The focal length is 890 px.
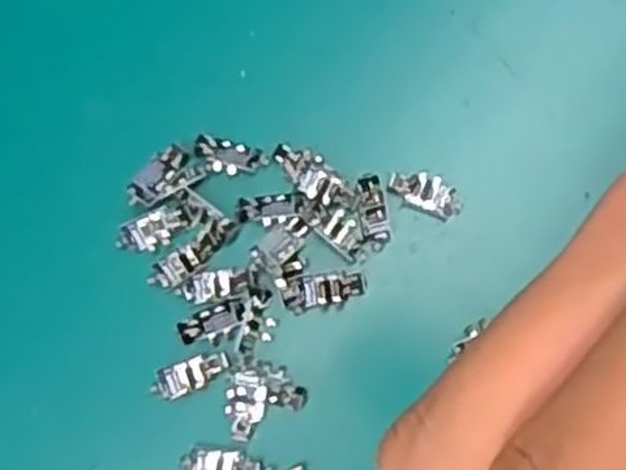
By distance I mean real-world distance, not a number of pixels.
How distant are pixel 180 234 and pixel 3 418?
0.323 feet

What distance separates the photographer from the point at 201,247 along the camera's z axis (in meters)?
0.316

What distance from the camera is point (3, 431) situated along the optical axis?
34.4 cm

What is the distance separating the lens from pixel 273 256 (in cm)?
30.7

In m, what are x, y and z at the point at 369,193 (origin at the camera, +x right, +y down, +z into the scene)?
(0.020, -0.015, 0.314)

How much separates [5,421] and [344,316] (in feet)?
0.434

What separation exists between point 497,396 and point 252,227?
0.206 m

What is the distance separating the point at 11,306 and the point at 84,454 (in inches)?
2.43

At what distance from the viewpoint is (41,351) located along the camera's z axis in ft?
1.155

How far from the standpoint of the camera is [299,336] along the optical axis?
1.021ft

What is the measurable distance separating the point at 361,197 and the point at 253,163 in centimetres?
4.1

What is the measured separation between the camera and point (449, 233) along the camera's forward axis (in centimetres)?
31.5

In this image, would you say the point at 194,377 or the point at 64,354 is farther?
the point at 64,354

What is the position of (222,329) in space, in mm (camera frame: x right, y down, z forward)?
(-30, 32, 311)

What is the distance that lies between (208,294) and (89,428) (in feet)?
0.259

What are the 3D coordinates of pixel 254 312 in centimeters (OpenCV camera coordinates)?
(-1.9, 2.6, 31.0)

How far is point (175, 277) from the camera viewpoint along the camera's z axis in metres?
0.314

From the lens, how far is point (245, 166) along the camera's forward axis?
12.55 inches

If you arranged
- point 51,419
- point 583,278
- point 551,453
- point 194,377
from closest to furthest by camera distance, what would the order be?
1. point 551,453
2. point 583,278
3. point 194,377
4. point 51,419

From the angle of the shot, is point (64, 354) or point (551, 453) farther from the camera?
point (64, 354)

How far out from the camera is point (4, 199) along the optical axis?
13.90 inches

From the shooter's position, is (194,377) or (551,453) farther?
(194,377)

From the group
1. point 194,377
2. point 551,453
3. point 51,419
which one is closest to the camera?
point 551,453
